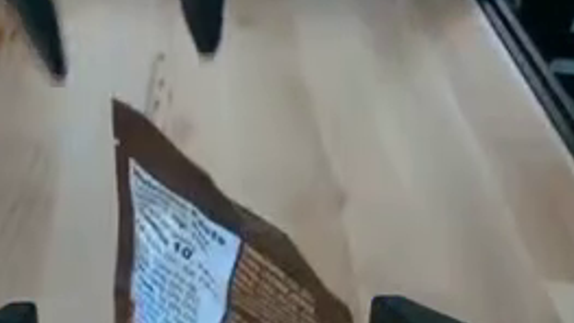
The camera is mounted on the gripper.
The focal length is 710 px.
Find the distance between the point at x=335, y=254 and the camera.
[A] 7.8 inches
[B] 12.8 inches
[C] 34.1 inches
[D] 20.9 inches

B

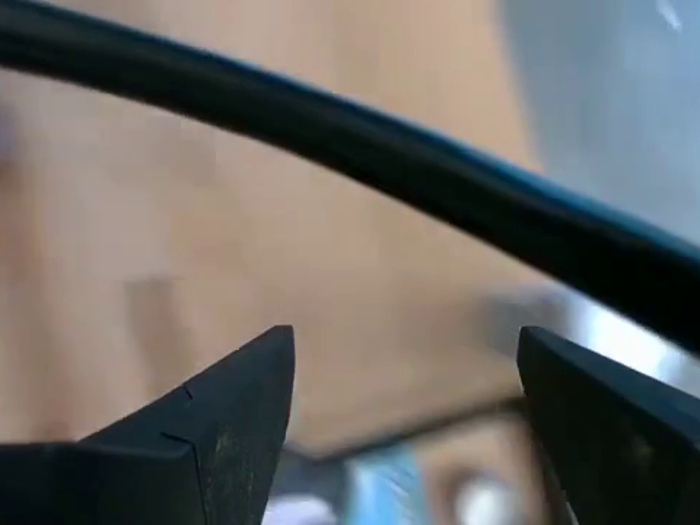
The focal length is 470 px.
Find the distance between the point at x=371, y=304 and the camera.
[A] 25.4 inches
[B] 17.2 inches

B

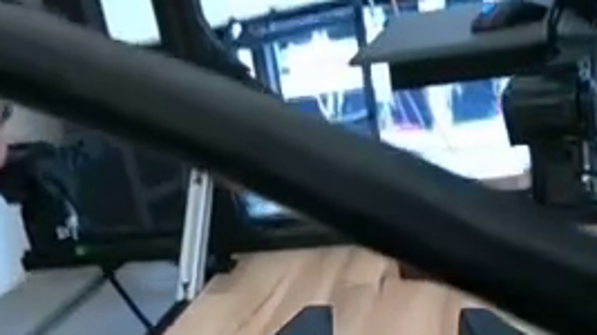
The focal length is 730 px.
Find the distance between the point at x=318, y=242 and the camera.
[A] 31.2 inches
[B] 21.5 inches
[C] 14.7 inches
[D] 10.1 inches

A

